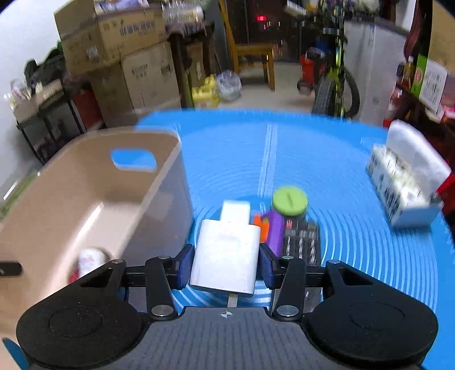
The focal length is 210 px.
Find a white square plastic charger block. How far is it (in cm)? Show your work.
Position in the image: (225, 263)
Opposite edges: (195, 253), (257, 260)
Size in the image = √((257 − 195)² + (260 − 253)²) = 62 px
True size ≈ 3.8 cm
Distance = focal length × true size ÷ size in the image = 210 × 3.8 ÷ 62 = 12.9 cm
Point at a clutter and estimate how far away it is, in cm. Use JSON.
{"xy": [229, 85], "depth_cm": 158.1}
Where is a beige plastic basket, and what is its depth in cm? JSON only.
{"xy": [149, 199], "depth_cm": 15.3}
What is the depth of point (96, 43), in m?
0.526
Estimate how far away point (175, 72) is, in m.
1.081
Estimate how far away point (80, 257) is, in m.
0.207
